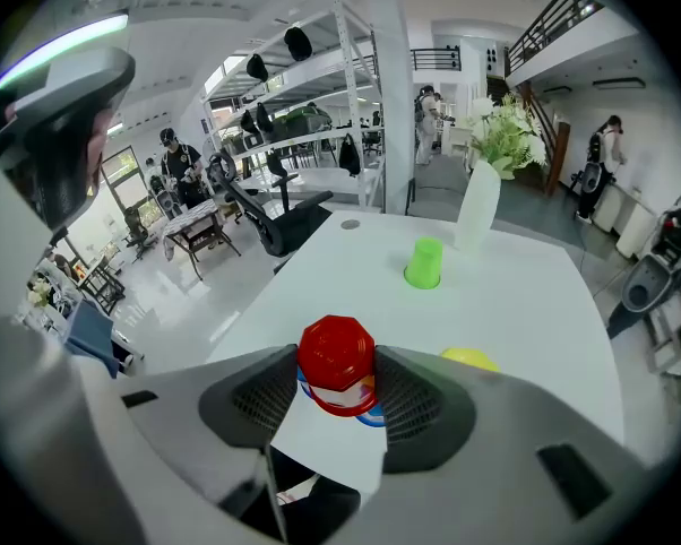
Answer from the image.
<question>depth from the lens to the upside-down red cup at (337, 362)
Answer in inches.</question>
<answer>About 4.2 inches.</answer>
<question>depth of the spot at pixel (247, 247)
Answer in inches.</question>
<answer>About 79.2 inches.</answer>
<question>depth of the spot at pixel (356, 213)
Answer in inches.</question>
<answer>About 21.8 inches.</answer>
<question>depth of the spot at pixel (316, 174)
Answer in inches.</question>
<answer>About 63.5 inches.</answer>
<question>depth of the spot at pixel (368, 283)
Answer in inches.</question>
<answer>About 13.0 inches.</answer>
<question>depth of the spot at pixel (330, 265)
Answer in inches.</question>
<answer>About 15.1 inches.</answer>
